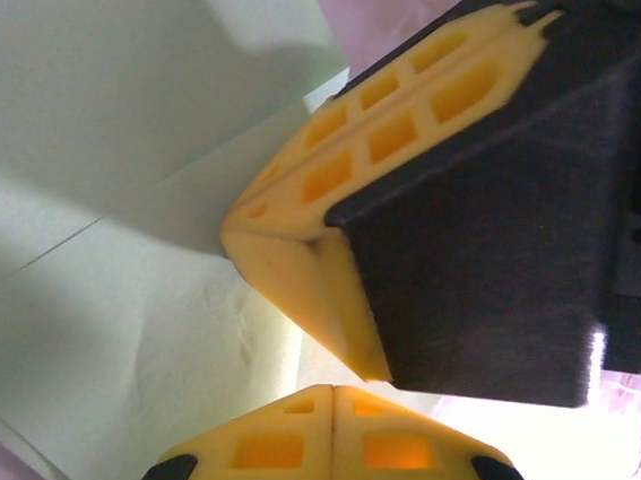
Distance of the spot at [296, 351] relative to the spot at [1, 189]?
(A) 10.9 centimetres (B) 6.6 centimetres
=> B
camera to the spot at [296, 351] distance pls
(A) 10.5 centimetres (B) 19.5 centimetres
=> A
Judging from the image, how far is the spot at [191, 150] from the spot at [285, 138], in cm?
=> 2.2 centimetres
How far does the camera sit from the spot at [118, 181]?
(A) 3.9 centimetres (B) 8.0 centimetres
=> B
